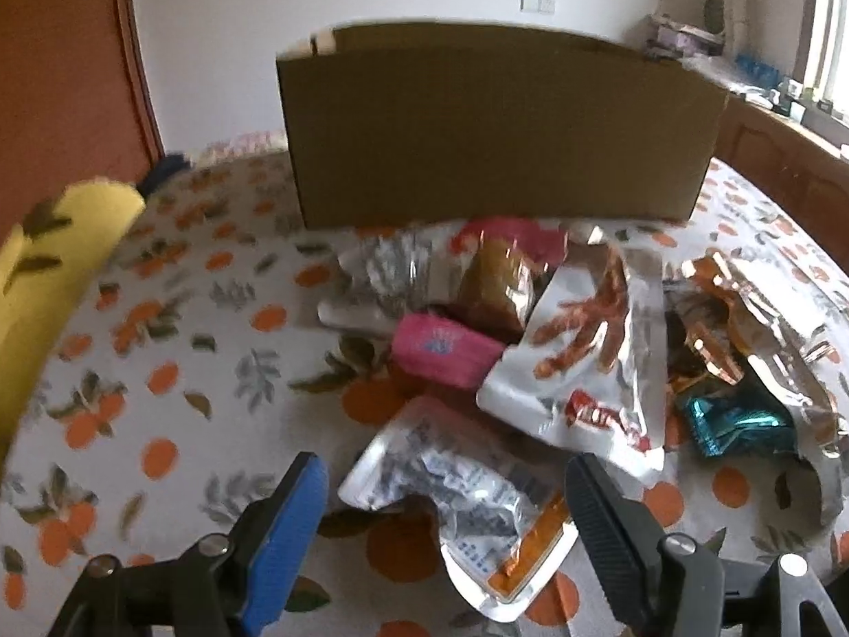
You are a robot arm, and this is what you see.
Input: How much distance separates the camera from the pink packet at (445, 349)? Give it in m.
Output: roughly 0.167 metres
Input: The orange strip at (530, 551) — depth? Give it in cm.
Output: roughly 12.9 centimetres
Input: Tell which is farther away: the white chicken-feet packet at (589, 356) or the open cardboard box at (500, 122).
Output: the open cardboard box
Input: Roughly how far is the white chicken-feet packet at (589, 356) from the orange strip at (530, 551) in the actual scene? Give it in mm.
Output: roughly 84 millimetres
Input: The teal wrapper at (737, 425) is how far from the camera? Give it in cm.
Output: roughly 15.5 centimetres
